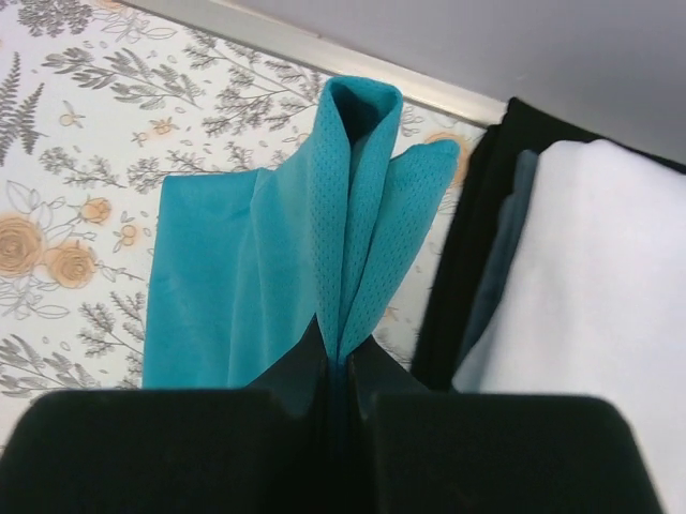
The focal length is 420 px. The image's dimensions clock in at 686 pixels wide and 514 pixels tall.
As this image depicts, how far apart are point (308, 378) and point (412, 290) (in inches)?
7.89

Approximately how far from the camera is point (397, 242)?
0.327 feet

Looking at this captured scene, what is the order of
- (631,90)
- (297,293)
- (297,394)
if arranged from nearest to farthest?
(297,394) → (297,293) → (631,90)

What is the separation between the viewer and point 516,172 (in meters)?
0.246

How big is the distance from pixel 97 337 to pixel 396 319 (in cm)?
19.2

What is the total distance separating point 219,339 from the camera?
25.4cm

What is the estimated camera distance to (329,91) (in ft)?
0.339

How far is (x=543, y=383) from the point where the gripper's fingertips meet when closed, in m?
0.117

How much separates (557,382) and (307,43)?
0.874 feet

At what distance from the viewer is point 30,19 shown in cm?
28.6

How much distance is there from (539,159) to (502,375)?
113 mm

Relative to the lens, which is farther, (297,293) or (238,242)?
(238,242)

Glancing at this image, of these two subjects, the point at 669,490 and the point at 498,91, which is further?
the point at 498,91

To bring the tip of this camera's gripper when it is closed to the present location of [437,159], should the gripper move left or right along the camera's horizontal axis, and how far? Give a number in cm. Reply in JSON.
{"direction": "right", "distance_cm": 2.5}

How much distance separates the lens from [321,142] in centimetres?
10.1

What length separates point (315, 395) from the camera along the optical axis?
7.3cm

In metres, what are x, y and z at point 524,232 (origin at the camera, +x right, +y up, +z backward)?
(0.091, 0.014, -0.210)

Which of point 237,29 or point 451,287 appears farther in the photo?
point 237,29

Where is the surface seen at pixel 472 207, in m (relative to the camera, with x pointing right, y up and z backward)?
(0.085, 0.036, -0.277)

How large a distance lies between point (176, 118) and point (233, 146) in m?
0.043

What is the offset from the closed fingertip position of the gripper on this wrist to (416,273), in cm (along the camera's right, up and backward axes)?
(5.0, 1.1, -13.0)

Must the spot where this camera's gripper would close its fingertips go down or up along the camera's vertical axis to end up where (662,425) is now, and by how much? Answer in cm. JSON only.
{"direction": "down", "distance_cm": 6.0}

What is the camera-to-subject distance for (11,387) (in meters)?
0.261

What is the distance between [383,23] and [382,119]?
203 millimetres

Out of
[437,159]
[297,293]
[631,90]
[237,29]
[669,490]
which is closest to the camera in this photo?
[437,159]

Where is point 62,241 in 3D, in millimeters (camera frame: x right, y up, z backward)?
(-183, 13, -272)

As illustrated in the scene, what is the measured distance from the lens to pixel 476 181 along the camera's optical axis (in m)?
0.280
